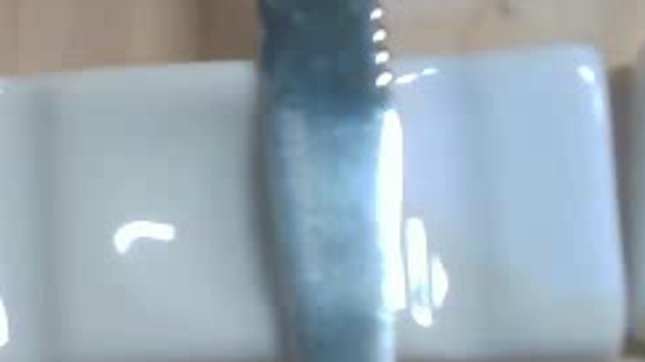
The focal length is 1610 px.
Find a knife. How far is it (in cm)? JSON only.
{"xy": [329, 118], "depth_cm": 21.8}
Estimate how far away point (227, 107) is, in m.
0.22
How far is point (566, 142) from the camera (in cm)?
21.6
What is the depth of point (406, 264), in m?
0.21
